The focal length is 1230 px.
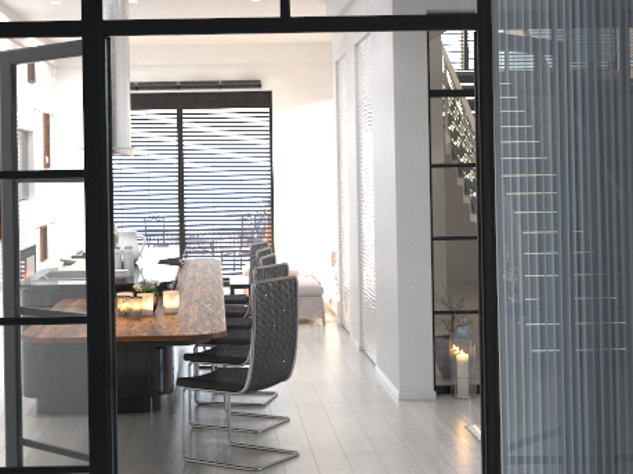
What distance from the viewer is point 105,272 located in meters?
4.26

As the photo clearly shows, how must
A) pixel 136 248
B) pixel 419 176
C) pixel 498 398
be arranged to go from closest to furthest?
pixel 498 398
pixel 419 176
pixel 136 248

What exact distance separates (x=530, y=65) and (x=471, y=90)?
470 centimetres

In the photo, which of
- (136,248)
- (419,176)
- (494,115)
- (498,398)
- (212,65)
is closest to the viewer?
(494,115)

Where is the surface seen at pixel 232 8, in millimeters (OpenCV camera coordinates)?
(-294, -802, 4263)

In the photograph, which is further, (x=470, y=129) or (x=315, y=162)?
(x=315, y=162)

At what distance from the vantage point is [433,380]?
8649 millimetres

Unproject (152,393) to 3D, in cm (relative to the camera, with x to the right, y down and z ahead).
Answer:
(-108, 103, 808)

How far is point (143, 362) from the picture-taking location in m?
8.06

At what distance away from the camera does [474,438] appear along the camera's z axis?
7419 mm

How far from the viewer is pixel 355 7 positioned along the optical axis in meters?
4.30

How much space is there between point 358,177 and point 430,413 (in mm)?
3210

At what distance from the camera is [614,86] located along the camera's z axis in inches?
163

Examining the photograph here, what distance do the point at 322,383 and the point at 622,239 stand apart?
5374mm

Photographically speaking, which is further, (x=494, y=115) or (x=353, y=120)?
(x=353, y=120)

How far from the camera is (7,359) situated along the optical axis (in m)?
4.26

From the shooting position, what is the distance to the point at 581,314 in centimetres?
415

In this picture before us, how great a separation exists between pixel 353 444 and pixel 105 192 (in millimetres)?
3463

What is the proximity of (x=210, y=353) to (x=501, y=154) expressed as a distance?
4121mm

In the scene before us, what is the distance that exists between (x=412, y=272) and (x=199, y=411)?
1746mm

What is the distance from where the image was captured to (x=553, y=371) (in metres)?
4.14

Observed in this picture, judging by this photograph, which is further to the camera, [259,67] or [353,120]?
[259,67]

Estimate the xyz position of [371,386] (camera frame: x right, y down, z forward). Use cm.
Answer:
(40, 110, 918)
